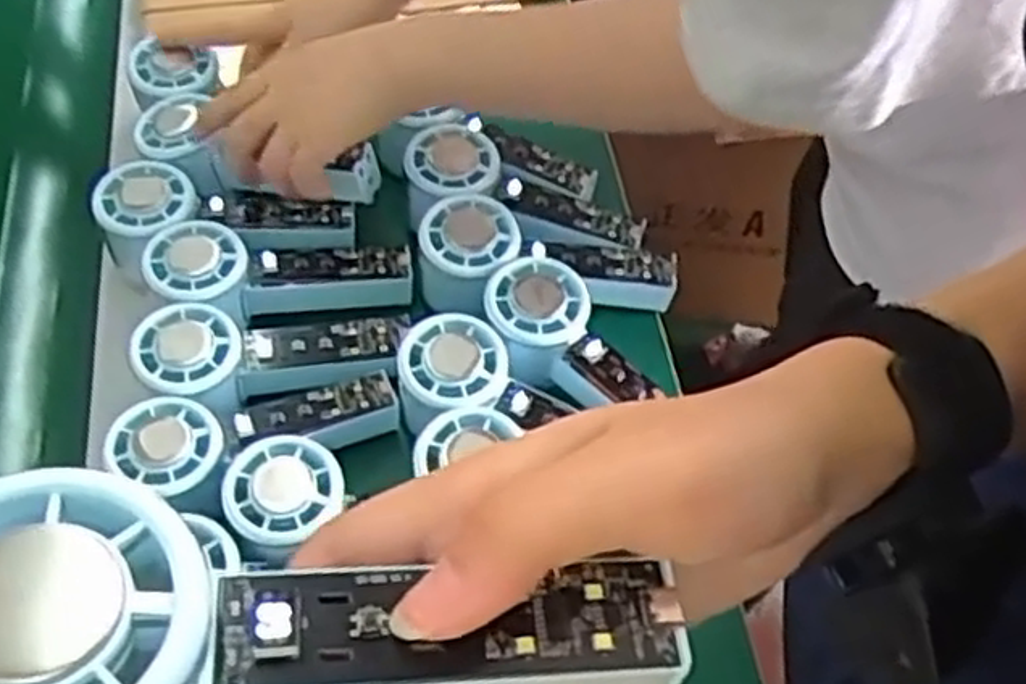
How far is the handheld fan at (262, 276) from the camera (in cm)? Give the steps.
Opposite edges: (140, 259), (411, 300)
Actual span ≈ 16.0 cm
Span in pixels = sqrt((411 - 140)^2 + (300 - 259)^2) = 274 px
Focal length ≈ 1070 px
Distance from the camera = focal length * actual span / span in pixels = 1070 * 16.0 / 274 = 62.5 cm
